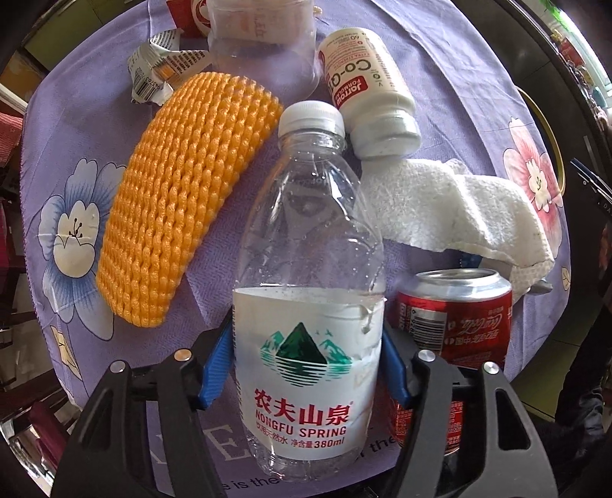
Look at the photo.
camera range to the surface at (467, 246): 117 mm.
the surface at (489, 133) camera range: 149 mm.
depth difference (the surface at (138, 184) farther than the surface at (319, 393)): 22 mm.
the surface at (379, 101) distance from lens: 95 mm.
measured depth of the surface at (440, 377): 60 mm.
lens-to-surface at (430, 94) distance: 143 mm.
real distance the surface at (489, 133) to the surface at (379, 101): 152 mm.
